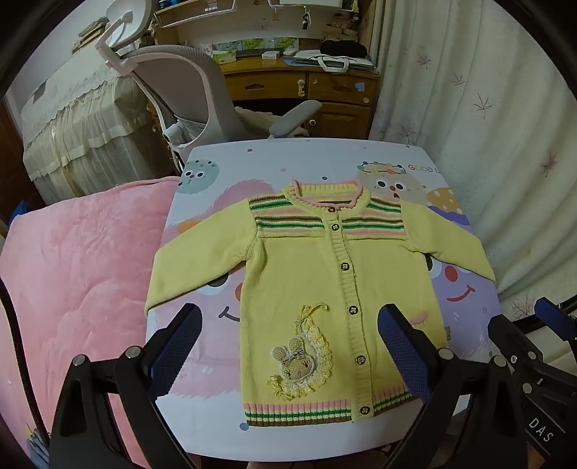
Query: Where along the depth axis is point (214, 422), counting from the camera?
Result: Approximately 22.2 cm.
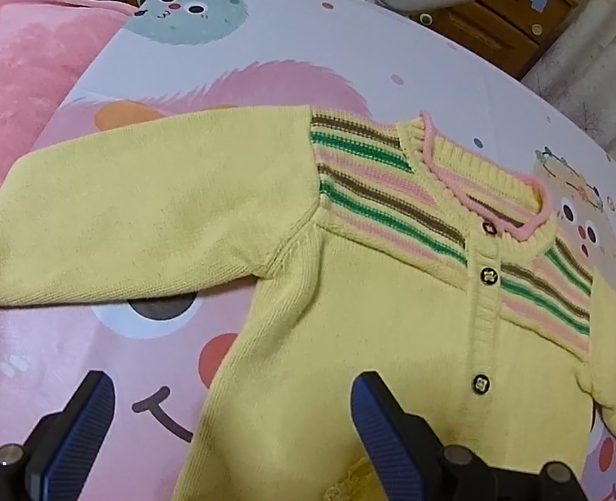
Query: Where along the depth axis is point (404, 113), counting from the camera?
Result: Approximately 30.4 cm.
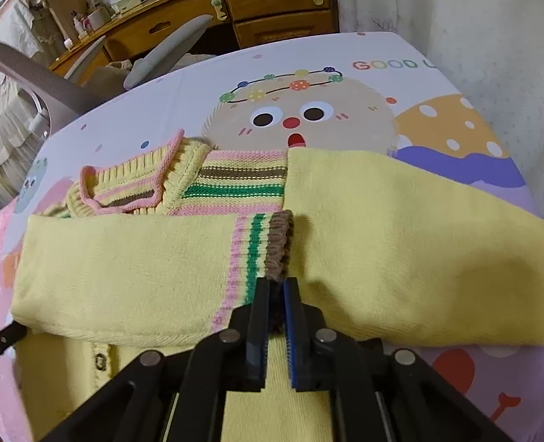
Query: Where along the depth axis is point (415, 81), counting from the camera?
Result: Approximately 21.4 cm.
